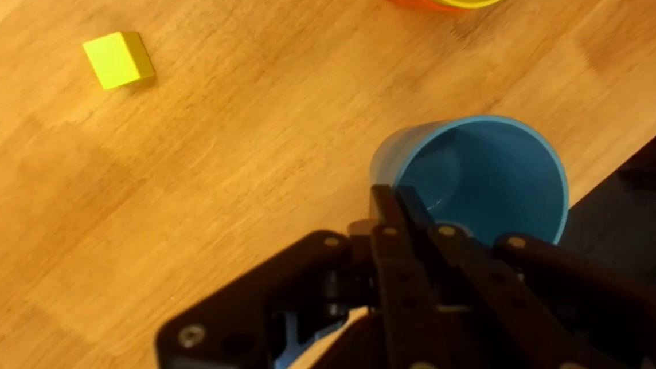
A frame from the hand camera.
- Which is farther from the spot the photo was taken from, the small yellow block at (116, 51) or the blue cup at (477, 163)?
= small yellow block
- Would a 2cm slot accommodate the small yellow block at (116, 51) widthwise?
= no
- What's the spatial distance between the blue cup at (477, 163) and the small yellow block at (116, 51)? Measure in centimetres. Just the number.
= 25.1
